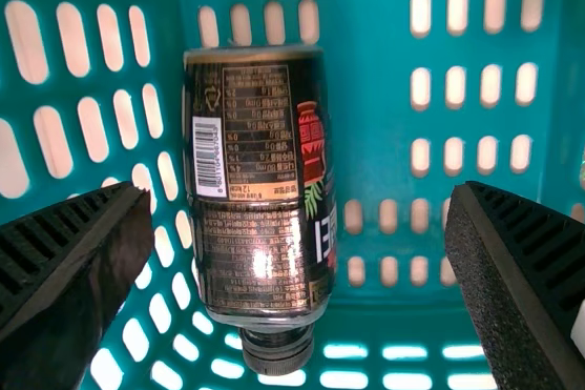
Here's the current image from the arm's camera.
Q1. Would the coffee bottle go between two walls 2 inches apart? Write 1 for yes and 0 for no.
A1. 0

